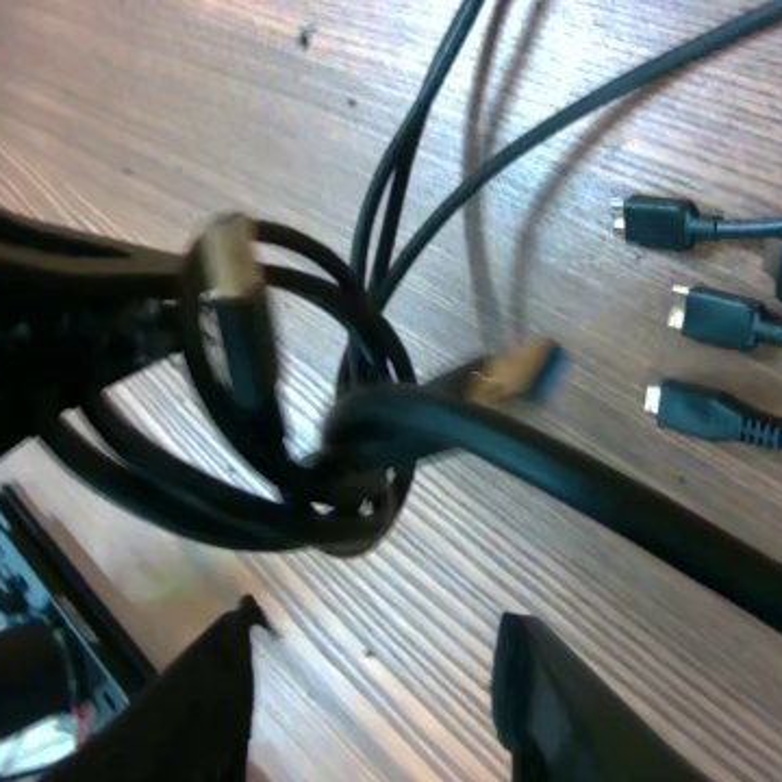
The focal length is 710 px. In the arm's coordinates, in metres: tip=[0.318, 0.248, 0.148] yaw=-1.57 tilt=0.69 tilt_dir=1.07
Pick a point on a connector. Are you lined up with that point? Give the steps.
Connector: pixel (698, 411)
Spot straight below the gripper: (680, 455)
Offset right in the picture ≈ 0.006 m
Offset up in the picture ≈ 0.015 m
Picture right, in the arm's axes = (cos(yaw), sin(yaw)) = (cos(-1.57), sin(-1.57)) = (0.001, -1.000)
Picture up, in the arm's axes = (-sin(yaw), cos(yaw)) = (1.000, 0.001)
Move = offset right × picture right + offset up × picture up = 0.006 × (0.001, -1.000) + 0.015 × (1.000, 0.001) = (0.015, -0.006) m
Goal = tip + move = (0.318, 0.248) + (0.015, -0.006) = (0.333, 0.242) m
Length of the move = √(0.015² + (-0.006)²) = 0.016 m
Lined up (within 0.02 m)? 0.016 < 0.02, so yes
